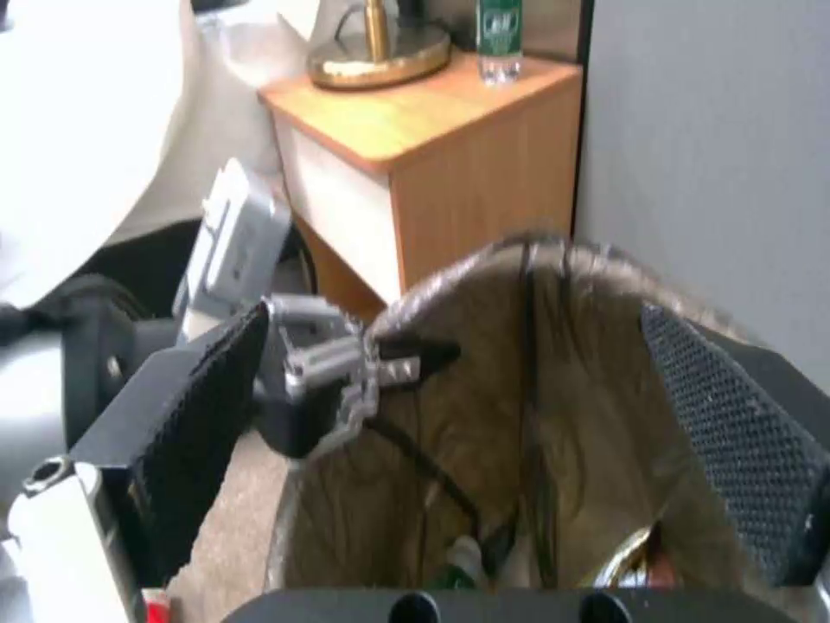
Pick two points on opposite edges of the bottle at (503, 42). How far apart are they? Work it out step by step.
Actual size ≈ 5.7 cm
Opposite edges: (476, 42), (520, 42)
Apparent size = 520 - 476 = 44 px
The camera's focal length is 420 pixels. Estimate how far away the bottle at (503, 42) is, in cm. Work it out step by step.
Distance = focal length * actual size / apparent size = 420 * 5.7 / 44 = 54.4 cm
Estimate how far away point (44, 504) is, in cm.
6.1
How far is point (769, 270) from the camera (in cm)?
46.7
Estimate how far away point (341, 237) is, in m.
0.60
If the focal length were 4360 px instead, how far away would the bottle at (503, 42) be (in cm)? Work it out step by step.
Distance = focal length * actual size / apparent size = 4360 * 5.7 / 44 = 564.8 cm
